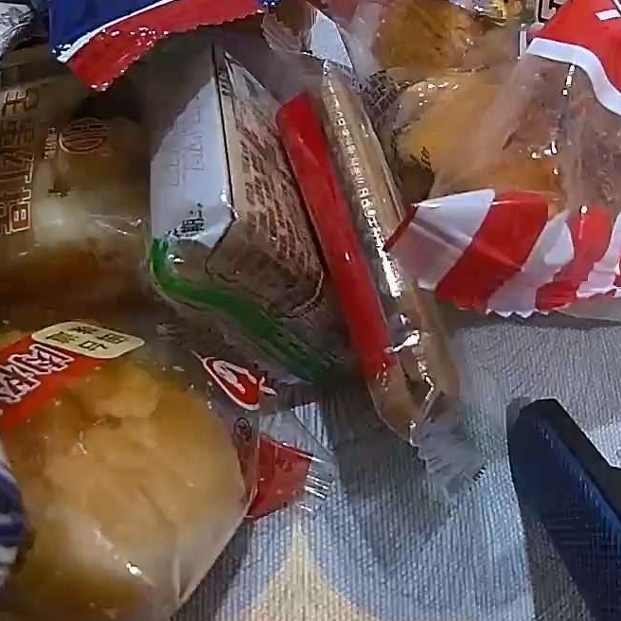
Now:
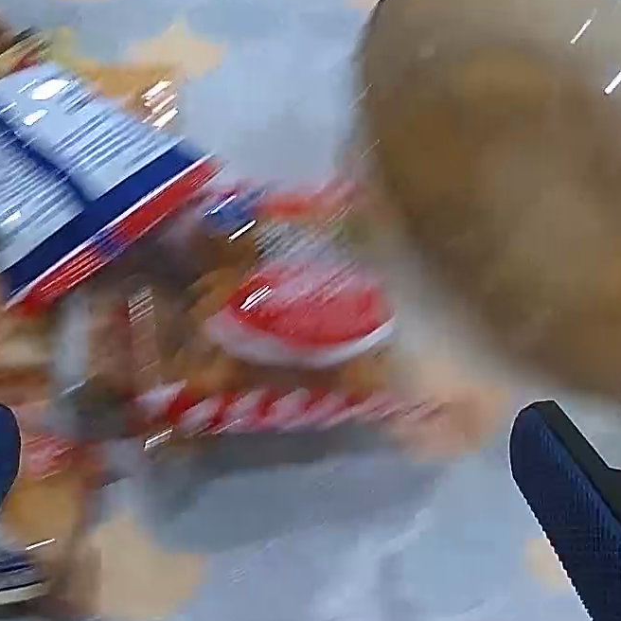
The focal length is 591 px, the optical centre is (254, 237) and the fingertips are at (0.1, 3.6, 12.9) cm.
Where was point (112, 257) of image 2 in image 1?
[269, 12]
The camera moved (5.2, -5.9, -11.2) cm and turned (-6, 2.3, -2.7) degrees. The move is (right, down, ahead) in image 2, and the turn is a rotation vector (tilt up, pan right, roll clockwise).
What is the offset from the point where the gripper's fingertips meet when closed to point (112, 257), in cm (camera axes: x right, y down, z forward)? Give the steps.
In image 1: (269, 12)
Lens distortion: small
Without the rotation = (269, 12) rotated by (6, -2.3, 2.7) degrees = (258, -61)
Disparity in y = -61 - 257 = -318 px
Pixels from centre = -61 - 237 = -298 px
Depth = (focal length * move down - pixels from centre * move ahead) / disparity = (591 * (-5.9) - (-298) * (-11.2)) / (-318) = (-3486.9 - 3337.6) / (-318) = -6824.5 / (-318) = 21.5 cm
Right of the camera = (x - centre x) * depth / focal length = (112 - 254) * 21.5 / 591 = -5.2 cm
Down from the camera = (y - centre y) * depth / focal length = (257 - 237) * 21.5 / 591 = 0.7 cm
Offset = (right, down, depth) - fingertips = (-5.2, 0.7, 21.5) - (0.1, 3.6, 12.9) = (-5.3, -2.9, 8.6) cm
Between the fingers? no
